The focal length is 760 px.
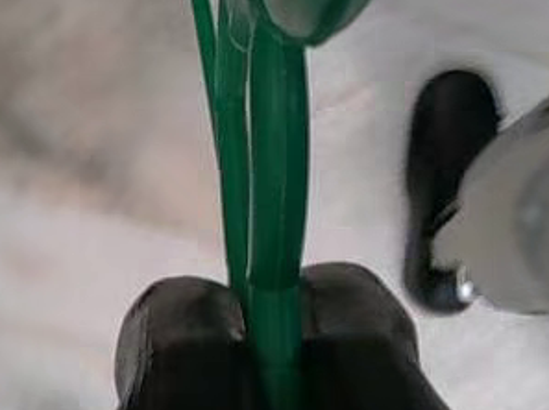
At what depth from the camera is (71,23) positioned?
0.61 m

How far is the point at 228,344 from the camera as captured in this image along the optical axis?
0.07 metres

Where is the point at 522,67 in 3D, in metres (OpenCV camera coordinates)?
(0.188, -0.105, 0.610)

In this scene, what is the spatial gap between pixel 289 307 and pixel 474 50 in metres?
0.56

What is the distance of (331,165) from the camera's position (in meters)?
0.62

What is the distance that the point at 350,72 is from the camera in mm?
609

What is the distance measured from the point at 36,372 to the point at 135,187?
19.6cm

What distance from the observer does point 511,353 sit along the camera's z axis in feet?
2.11

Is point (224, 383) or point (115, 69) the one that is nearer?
point (224, 383)

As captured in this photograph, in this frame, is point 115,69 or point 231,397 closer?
point 231,397

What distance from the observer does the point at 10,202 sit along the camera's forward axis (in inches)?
24.88

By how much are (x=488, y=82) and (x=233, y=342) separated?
0.57 m

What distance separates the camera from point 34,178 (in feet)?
2.06

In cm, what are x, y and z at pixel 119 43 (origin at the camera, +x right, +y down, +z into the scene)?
(-12.5, -12.9, 60.9)

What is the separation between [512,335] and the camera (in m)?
0.64

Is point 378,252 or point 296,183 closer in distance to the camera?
point 296,183

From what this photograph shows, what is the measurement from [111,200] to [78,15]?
5.94 inches

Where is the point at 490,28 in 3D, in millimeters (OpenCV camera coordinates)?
(163, -133, 605)

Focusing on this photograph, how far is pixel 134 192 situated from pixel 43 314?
0.456 ft

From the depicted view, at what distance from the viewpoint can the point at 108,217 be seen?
2.070 ft

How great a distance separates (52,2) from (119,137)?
0.12 meters
